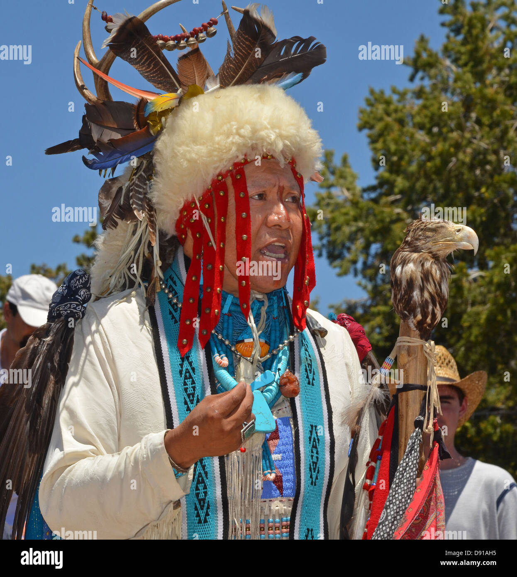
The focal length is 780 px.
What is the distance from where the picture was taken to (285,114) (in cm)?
312

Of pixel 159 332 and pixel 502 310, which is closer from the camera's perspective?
pixel 159 332

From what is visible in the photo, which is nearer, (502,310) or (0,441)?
(0,441)

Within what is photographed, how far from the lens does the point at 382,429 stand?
9.90ft

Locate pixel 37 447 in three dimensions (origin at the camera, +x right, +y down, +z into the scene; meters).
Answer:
(-0.81, 0.58, 2.89)

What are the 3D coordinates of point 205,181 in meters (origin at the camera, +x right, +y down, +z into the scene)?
(-0.21, -0.43, 3.13)

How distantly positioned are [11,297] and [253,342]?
8.16 ft

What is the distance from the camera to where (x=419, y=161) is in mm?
9977

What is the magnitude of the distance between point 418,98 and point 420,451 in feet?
31.5

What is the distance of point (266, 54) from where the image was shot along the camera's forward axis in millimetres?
3180

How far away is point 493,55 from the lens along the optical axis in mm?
10516

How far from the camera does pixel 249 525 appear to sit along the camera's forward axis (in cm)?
291

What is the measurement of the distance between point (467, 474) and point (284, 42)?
2.96 m

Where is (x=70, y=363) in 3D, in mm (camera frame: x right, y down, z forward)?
(-707, 281, 2947)

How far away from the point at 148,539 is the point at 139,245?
118 cm

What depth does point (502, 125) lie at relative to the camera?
9.62m

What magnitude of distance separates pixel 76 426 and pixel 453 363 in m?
3.32

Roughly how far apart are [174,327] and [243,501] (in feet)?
2.38

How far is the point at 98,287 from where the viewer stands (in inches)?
130

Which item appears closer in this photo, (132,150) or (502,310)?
(132,150)
